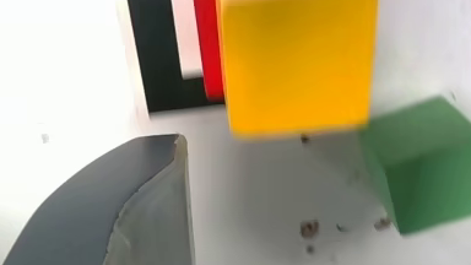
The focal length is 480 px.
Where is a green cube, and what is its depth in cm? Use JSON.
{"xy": [425, 155], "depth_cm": 18.8}
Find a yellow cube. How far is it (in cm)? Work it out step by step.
Location: (297, 23)
Endpoints: (222, 54), (374, 40)
Size in pixels = √((374 − 222)² + (54 − 40)²) = 153 px
Real size ≈ 3.9 cm
Distance = focal length × real size / size in pixels = 480 × 3.9 / 153 = 12.2 cm
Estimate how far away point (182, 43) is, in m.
0.21
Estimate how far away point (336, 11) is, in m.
0.12
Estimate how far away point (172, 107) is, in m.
0.22
